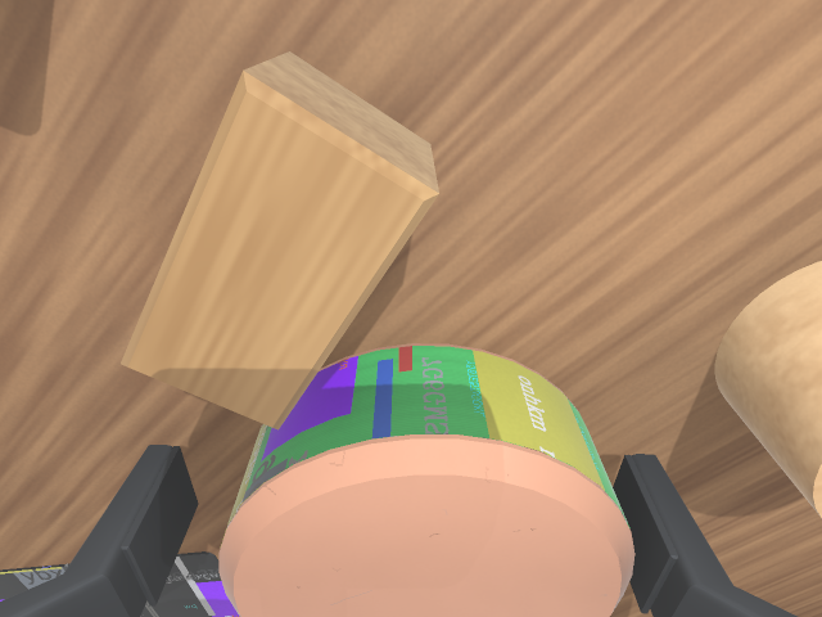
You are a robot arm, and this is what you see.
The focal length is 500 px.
Straight-line range from the fingertips to the block at pixel [280, 241]: 7.3cm.
With the gripper as reference, the surface at [808, 118] sits to the right.
To line up with the surface at [549, 241], the gripper must shift right.
Right now, the can at pixel [427, 496] is 3.5cm from the gripper tips.
Measured at the fingertips, my distance to the surface at [215, 612] is 9.9cm.
